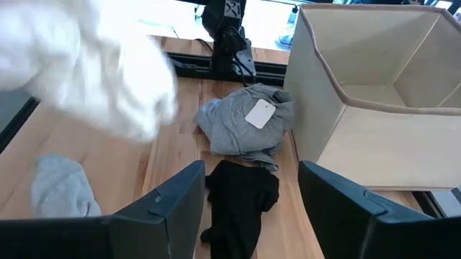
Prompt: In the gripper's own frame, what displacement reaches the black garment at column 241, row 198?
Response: Left 0.2 centimeters, down 14.8 centimeters, forward 17.5 centimeters.

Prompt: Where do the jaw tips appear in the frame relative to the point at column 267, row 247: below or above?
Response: Above.

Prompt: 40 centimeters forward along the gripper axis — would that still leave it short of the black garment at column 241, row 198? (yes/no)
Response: No.

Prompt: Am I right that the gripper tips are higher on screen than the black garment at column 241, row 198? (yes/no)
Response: Yes.

